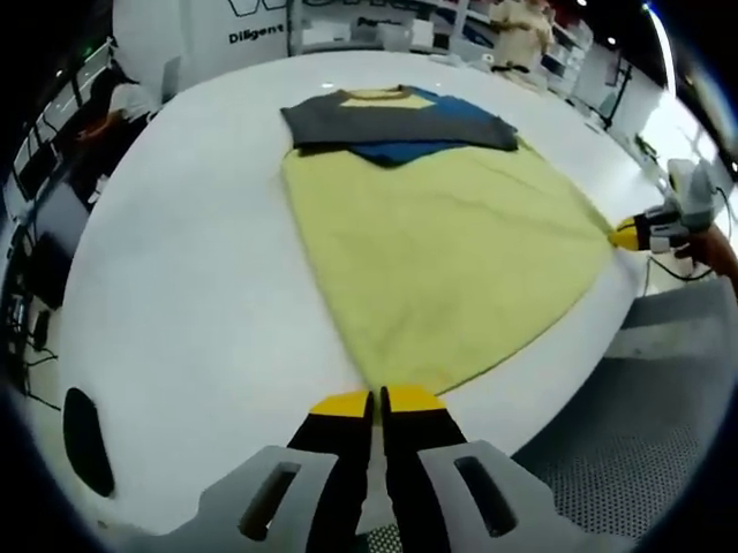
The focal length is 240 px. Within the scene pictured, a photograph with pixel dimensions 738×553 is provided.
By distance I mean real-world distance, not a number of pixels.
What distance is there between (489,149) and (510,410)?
301 mm

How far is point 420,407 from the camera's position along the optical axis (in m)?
0.087

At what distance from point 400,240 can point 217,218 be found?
15.7 centimetres

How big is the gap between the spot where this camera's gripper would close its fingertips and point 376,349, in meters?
0.014

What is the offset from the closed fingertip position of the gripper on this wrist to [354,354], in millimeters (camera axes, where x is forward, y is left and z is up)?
(8, 8, 7)

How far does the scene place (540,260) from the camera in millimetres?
178

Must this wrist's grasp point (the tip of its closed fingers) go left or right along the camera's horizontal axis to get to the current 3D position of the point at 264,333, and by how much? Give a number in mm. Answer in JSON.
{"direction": "left", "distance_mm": 63}

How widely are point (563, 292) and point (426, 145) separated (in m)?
0.210

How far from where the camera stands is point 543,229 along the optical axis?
19.9 cm

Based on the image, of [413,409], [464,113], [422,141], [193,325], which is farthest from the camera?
[464,113]

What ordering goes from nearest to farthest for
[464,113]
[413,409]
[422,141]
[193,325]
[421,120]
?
[413,409], [193,325], [422,141], [421,120], [464,113]

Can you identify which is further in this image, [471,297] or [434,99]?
[434,99]

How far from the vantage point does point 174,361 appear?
11.6cm

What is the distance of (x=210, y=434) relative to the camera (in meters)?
0.098

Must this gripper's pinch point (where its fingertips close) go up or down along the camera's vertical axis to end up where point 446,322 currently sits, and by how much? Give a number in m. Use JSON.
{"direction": "up", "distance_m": 0.023}

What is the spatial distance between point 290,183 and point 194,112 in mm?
448

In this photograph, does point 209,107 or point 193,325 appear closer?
point 193,325

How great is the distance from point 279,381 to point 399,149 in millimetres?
240

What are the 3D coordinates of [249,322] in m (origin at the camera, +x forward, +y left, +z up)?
(0.137, 0.077, -0.029)

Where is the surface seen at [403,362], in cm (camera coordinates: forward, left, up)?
(12.7, -1.6, -4.7)

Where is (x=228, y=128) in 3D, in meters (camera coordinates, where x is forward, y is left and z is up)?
(0.269, 0.216, 0.220)

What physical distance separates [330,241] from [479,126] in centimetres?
30.4

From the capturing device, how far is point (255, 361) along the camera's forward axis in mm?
125

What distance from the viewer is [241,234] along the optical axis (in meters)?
0.170

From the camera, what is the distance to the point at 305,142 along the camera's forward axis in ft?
0.744

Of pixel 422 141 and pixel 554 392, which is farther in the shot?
pixel 422 141

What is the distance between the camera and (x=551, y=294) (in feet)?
0.533
